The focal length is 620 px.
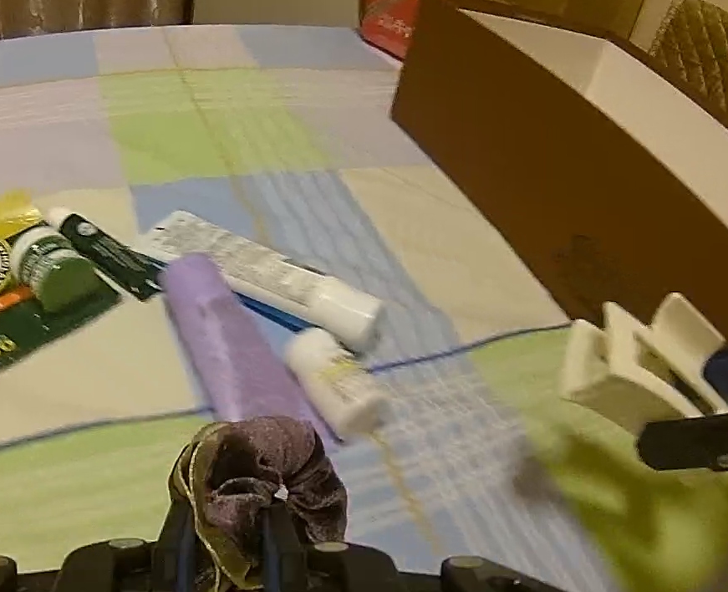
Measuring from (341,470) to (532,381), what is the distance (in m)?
0.125

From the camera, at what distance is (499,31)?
0.489 meters

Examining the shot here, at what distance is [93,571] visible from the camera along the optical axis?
0.266ft

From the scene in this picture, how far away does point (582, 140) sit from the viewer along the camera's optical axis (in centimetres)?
33.8

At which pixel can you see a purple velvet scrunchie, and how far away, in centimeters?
[258, 482], 14.3 centimeters

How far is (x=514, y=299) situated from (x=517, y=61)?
14.9cm

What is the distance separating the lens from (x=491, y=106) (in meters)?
0.400

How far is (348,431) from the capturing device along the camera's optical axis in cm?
25.4

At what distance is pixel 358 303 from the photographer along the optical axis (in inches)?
11.26

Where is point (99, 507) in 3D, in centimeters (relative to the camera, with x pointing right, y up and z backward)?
(-9.6, -7.8, -20.5)

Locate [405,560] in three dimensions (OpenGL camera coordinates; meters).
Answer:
(0.019, -0.100, -0.225)

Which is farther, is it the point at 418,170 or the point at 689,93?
the point at 689,93

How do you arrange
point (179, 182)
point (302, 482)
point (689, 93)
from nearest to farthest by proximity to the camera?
point (302, 482) < point (179, 182) < point (689, 93)

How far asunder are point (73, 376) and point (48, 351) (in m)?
0.020

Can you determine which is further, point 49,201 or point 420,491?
point 49,201

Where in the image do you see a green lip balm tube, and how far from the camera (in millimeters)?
[112, 256], 292 millimeters

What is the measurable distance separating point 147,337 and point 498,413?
170 millimetres

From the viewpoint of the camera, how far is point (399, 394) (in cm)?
28.7

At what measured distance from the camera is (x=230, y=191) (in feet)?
1.213
